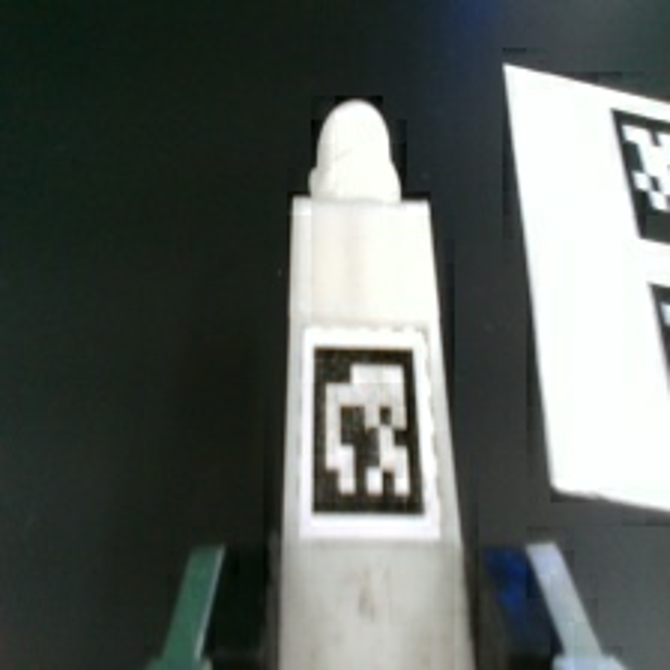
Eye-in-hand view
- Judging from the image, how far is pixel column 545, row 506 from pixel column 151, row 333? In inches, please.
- 5 in
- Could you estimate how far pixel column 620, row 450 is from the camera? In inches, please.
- 7 in
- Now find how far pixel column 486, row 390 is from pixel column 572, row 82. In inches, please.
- 5 in
